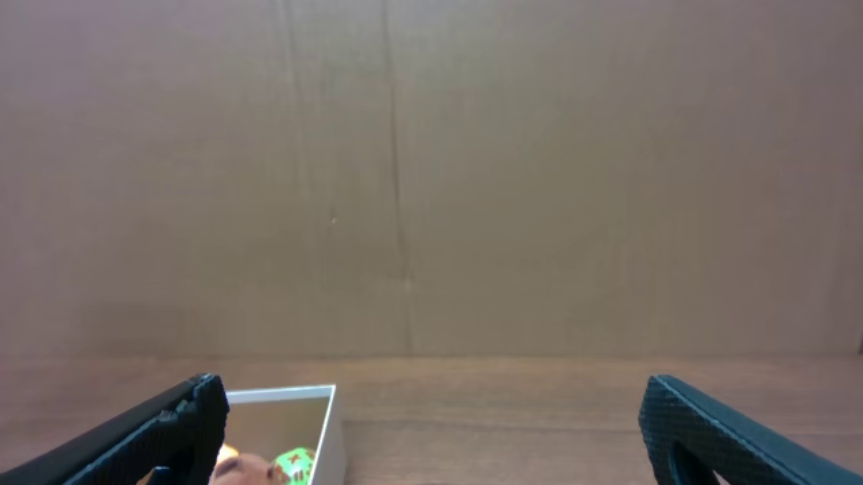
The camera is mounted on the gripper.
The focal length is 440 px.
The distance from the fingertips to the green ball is 383 mm.
